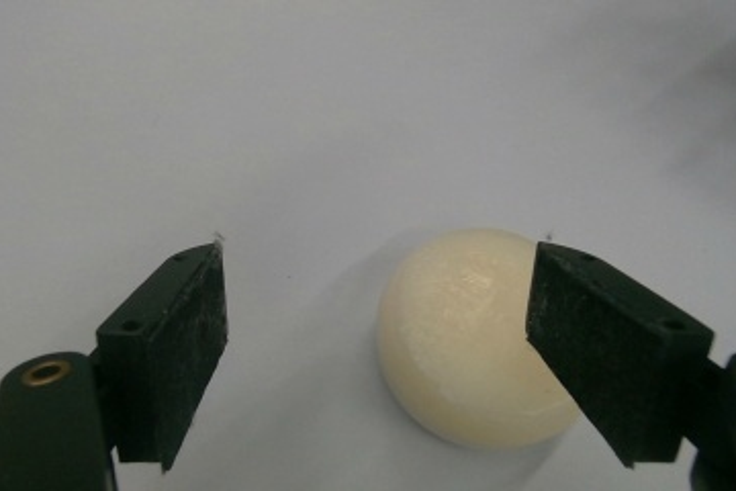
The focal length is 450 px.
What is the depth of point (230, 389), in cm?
14.9
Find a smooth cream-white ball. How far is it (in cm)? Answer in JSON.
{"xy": [473, 383], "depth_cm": 12.2}
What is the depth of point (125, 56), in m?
0.252
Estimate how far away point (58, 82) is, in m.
0.238
